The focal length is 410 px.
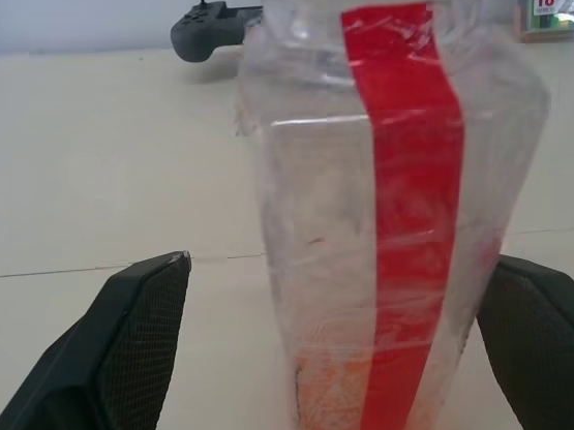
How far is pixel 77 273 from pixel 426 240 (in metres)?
0.203

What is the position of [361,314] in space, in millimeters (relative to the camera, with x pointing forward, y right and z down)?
(71, 13, 18)

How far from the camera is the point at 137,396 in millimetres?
67

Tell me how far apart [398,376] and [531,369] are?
0.024m

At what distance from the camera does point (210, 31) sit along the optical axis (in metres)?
0.382

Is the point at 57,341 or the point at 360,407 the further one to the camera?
the point at 360,407

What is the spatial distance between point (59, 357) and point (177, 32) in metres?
0.378

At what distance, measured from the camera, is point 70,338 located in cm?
6.3

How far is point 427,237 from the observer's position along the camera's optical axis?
0.212 ft

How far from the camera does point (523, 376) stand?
0.238ft

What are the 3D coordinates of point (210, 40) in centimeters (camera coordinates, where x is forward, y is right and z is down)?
(38.6, -7.1, -16.3)

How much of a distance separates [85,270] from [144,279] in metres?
0.163

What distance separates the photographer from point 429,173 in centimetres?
6.0

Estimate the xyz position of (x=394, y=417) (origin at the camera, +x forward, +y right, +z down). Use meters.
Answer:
(0.092, 0.025, 0.047)

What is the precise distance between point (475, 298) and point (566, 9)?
498 millimetres

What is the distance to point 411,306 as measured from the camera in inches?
2.78

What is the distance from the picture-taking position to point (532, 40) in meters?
0.460

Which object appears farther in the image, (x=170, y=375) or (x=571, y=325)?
(x=170, y=375)

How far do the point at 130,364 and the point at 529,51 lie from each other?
510mm

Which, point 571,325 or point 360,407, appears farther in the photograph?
point 360,407

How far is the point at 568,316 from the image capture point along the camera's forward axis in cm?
6.4
